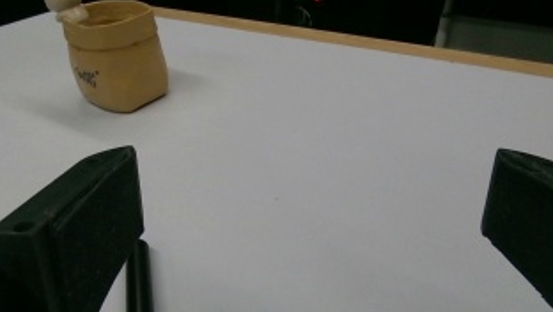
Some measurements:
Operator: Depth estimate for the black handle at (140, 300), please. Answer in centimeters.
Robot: Approximately 17.2 centimeters.
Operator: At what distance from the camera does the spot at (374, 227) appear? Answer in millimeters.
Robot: Approximately 214 millimeters.
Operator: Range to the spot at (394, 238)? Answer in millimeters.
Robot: Approximately 207 millimeters.
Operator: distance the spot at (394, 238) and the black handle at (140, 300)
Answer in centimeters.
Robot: Approximately 13.0 centimeters.
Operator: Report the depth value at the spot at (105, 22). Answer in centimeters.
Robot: Approximately 34.1 centimeters.
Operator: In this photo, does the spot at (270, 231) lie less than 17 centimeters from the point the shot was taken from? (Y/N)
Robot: N.
